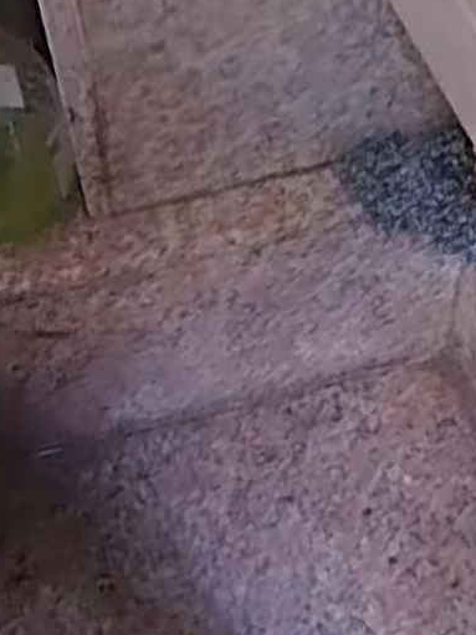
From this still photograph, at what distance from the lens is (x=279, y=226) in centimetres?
54.9

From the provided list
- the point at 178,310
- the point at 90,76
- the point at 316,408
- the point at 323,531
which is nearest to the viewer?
the point at 90,76

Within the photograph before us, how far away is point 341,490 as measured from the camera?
0.680 meters

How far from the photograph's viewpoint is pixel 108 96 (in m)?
0.482

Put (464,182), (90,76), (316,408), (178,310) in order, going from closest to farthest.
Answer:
1. (90,76)
2. (464,182)
3. (178,310)
4. (316,408)

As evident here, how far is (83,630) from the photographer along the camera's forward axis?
0.623 m

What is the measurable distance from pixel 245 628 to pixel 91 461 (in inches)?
6.89

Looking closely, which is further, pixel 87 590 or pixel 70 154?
pixel 87 590

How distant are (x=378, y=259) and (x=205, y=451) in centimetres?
20.3

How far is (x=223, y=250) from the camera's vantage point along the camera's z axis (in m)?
0.552

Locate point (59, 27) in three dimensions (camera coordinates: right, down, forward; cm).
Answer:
(-8.6, -13.9, 44.6)

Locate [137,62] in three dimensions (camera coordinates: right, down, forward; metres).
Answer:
(-0.051, -0.129, 0.470)

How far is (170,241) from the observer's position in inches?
20.88

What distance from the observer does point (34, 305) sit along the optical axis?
0.549 m

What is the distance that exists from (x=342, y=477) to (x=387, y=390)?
0.090m

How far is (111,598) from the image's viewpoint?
638 millimetres

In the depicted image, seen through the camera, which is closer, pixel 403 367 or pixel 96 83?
pixel 96 83

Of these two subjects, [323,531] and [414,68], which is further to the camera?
[323,531]

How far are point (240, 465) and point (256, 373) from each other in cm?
7.1

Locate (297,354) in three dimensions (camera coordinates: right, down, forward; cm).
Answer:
(4.5, 2.9, 69.0)

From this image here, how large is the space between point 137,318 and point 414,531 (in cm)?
25.7

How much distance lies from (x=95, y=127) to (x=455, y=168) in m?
0.199

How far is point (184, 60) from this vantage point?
0.476 meters
